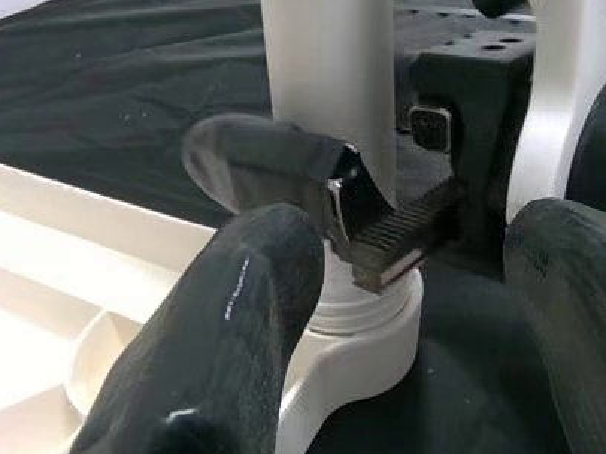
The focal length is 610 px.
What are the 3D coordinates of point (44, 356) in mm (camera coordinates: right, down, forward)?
(-93, 46, 230)

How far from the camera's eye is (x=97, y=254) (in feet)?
0.836

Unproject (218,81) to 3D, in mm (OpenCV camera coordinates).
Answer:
(-60, -105, 441)

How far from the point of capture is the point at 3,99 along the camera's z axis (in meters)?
0.455

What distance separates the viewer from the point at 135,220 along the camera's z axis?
0.242m

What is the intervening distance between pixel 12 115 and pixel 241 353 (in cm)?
42.0

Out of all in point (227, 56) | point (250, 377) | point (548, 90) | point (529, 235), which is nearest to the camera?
point (250, 377)

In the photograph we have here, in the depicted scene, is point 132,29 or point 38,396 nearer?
point 38,396

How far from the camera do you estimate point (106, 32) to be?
560mm

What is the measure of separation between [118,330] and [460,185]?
0.136 meters

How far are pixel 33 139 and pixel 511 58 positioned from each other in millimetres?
336

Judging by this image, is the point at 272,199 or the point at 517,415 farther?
the point at 517,415

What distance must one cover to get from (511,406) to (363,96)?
0.378ft

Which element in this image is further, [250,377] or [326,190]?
[326,190]

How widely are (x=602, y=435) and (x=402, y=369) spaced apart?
14.8cm

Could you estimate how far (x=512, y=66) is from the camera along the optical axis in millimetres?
129

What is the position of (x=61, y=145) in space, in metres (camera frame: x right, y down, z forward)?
(-0.145, -0.050, 0.380)

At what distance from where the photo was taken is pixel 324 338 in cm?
19.7

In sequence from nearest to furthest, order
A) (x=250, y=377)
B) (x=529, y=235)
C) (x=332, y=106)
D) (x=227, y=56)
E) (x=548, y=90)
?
(x=250, y=377), (x=529, y=235), (x=548, y=90), (x=332, y=106), (x=227, y=56)

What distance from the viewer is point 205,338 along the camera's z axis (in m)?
0.064

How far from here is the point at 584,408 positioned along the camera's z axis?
0.233ft

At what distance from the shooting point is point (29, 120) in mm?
418

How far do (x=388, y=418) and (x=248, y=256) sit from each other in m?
0.145
